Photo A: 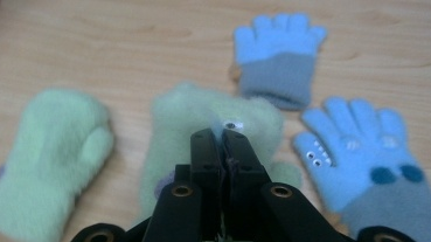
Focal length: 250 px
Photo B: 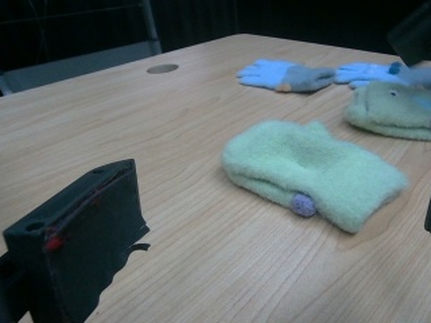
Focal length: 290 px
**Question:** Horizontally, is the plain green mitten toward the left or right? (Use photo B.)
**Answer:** right

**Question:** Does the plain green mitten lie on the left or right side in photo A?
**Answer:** left

